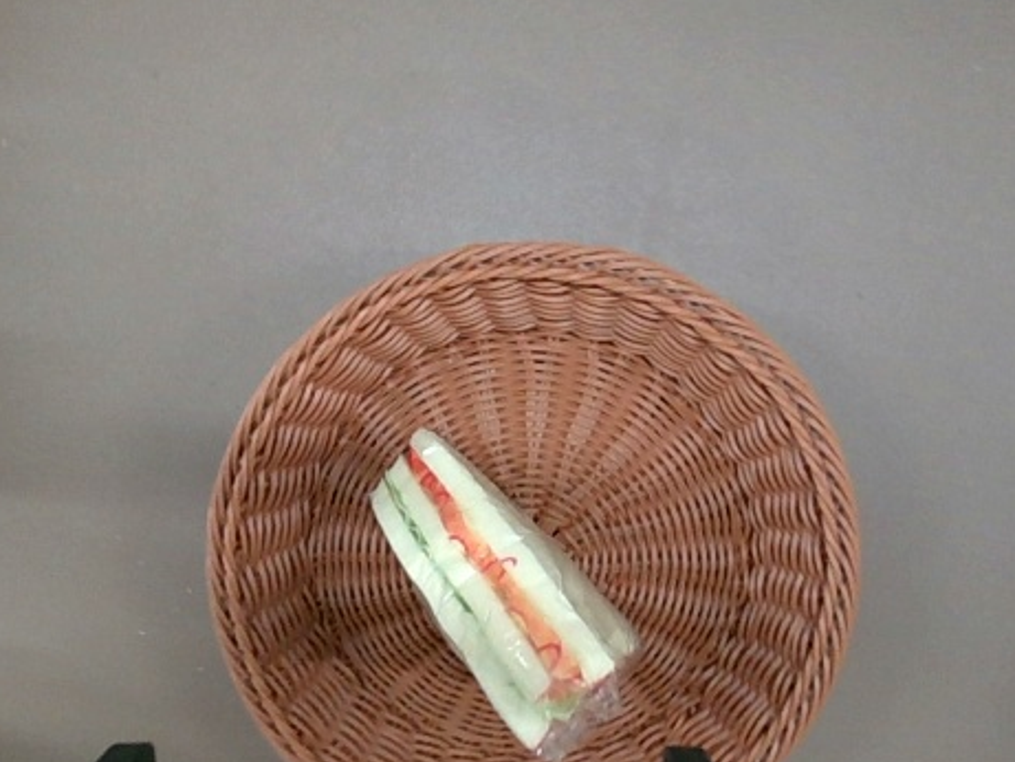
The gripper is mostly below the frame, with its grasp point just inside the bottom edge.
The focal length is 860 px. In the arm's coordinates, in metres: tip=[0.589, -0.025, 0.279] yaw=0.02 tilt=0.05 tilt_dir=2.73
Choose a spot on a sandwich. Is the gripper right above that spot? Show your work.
Sandwich: pixel (494, 591)
Spot straight below the gripper: (469, 543)
Error right in the picture ~ 0.012 m
Error up in the picture ~ -0.016 m
Picture right, in the arm's axes = (cos(yaw), sin(yaw)) = (cos(0.02), sin(0.02)) = (1.000, 0.020)
Picture up, in the arm's axes = (-sin(yaw), cos(yaw)) = (-0.020, 1.000)
Move = error right * picture right + error up * picture up = 0.012 * (1.000, 0.020) + (-0.016) * (-0.020, 1.000) = (0.012, -0.016) m
Target = tip + move = (0.589, -0.025) + (0.012, -0.016) = (0.601, -0.041) m
Length of the move = sqrt(0.012**2 + (-0.016)**2) = 0.02000 m
Lined up (within 0.02 m)? 0.02000 >= 0.02, so no
